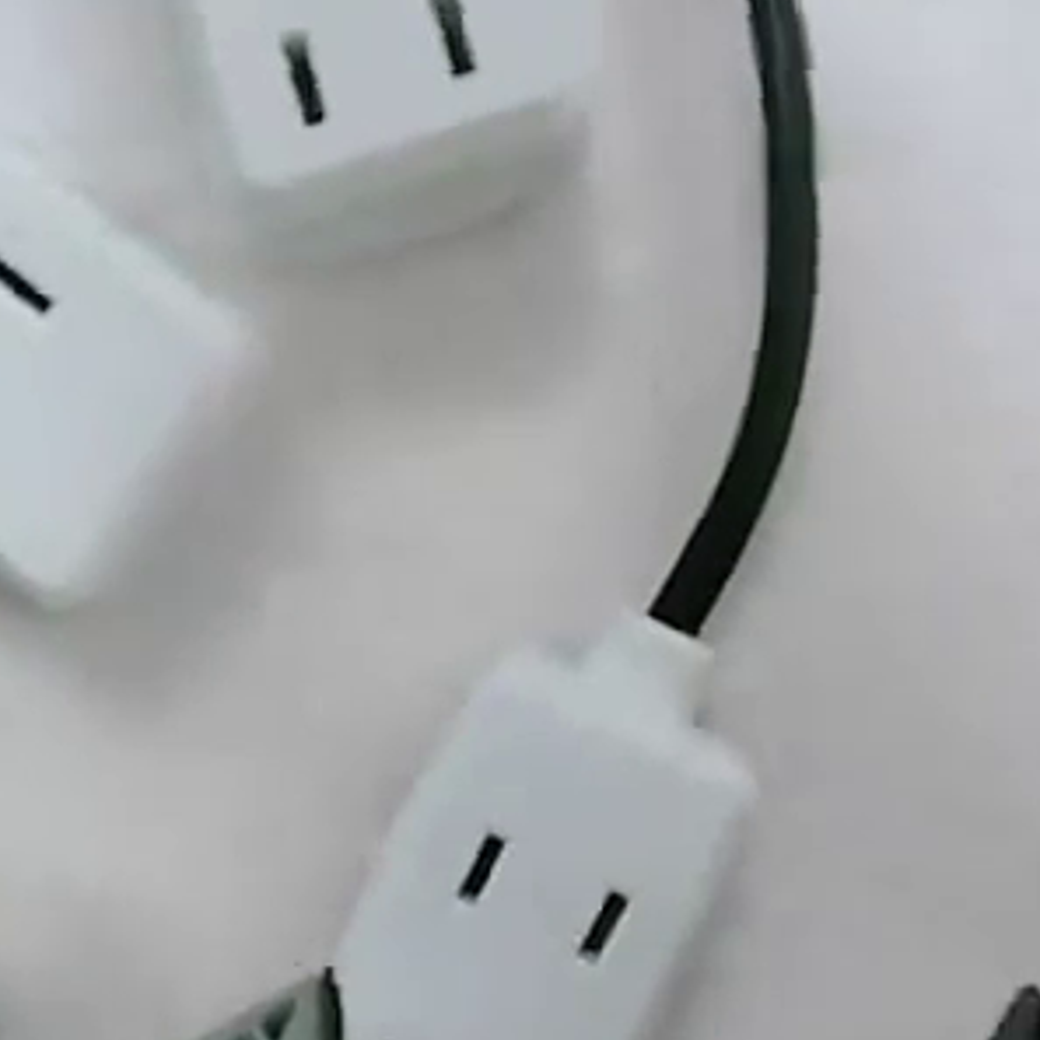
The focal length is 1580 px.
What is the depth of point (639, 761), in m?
0.154
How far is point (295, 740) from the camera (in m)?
0.162
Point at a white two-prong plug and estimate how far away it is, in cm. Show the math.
Location: (555, 863)
Edges: (390, 834), (677, 972)
Size in the image = √((677 - 390)² + (972 - 834)²) = 318 px
Real size ≈ 3.2 cm
Distance = focal length × real size / size in the image = 1580 × 3.2 / 318 = 15.9 cm
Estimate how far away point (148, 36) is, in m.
0.148
